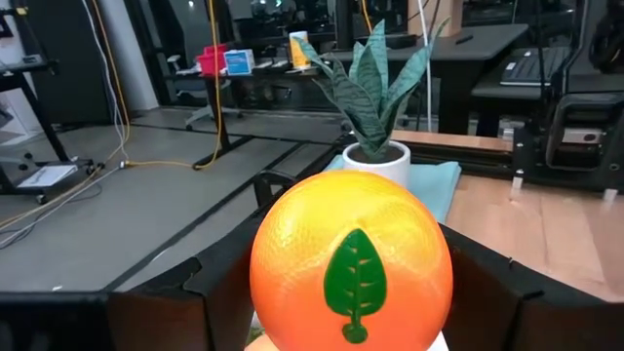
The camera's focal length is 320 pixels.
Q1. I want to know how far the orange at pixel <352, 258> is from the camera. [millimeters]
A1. 69 mm

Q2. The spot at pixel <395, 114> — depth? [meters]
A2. 0.402 m

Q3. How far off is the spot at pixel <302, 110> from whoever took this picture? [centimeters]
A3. 360.6 cm

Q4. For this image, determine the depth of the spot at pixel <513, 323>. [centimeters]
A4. 6.0 cm

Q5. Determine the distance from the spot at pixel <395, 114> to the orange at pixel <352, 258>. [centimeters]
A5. 36.0 cm

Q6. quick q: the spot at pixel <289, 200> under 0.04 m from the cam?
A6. no

